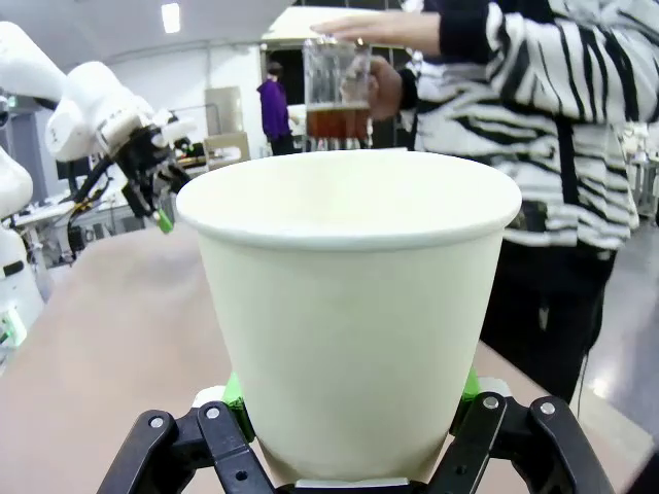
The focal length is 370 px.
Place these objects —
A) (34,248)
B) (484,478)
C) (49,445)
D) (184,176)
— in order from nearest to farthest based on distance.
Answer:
(484,478), (49,445), (184,176), (34,248)

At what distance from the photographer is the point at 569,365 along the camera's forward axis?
46.6 cm

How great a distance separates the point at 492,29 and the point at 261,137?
243.88 inches

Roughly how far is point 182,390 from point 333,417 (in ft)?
1.073

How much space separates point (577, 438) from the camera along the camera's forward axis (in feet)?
0.232

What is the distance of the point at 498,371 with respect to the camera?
337 millimetres

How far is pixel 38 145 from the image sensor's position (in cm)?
468.5

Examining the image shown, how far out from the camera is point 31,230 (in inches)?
69.31

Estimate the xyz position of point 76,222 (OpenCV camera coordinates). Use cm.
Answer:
(-151.6, -19.6, 188.9)

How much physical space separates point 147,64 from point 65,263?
4769 mm

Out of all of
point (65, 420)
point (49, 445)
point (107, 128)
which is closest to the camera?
point (49, 445)

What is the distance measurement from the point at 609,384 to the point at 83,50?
6.483m

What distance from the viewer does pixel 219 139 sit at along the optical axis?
66.8 centimetres

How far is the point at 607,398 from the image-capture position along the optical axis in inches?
48.56

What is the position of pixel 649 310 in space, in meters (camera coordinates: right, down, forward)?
(2.056, 0.352, 1.760)

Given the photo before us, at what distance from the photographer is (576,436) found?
0.071 metres

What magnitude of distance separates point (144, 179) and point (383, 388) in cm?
58.7

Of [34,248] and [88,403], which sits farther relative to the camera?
[34,248]

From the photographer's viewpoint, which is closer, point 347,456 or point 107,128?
point 347,456

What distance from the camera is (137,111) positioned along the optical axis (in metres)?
0.518

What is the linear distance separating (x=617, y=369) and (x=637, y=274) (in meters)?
1.421

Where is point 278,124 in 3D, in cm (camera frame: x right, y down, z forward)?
(-59.5, -153.1, 416.7)

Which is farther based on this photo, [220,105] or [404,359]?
[220,105]
